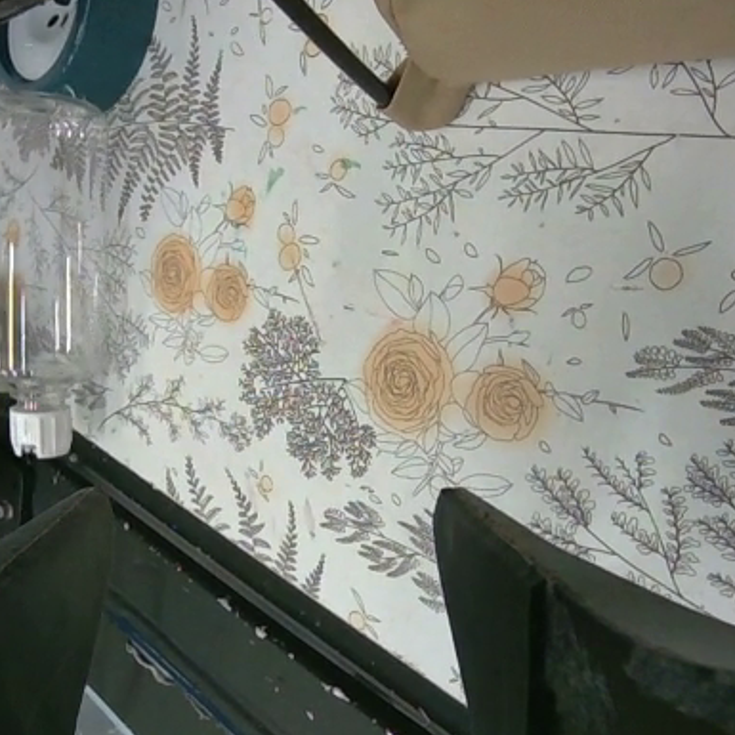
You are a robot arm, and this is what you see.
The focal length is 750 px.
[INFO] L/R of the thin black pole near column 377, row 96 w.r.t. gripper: right
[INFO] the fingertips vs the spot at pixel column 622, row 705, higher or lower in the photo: higher
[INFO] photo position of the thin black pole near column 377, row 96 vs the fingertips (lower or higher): higher
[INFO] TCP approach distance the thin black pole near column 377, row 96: 14.6 cm
